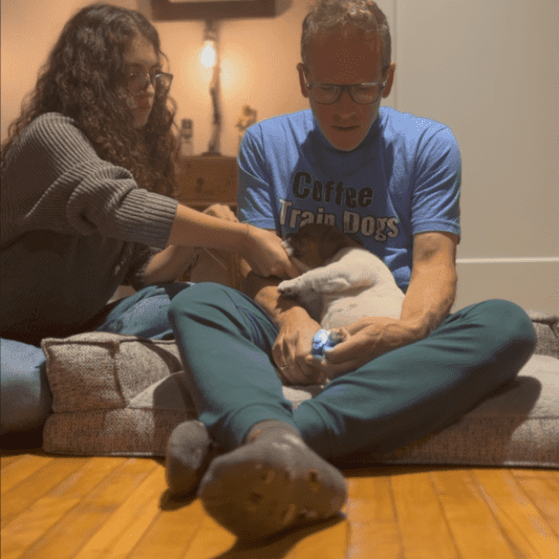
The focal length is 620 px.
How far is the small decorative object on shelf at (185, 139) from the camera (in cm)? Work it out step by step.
Edges: (186, 118), (186, 155)
Real span ≈ 16.7 cm
Apparent span = 155 - 118 = 37 px
Depth = focal length * real span / apparent span = 620 * 16.7 / 37 = 279.8 cm
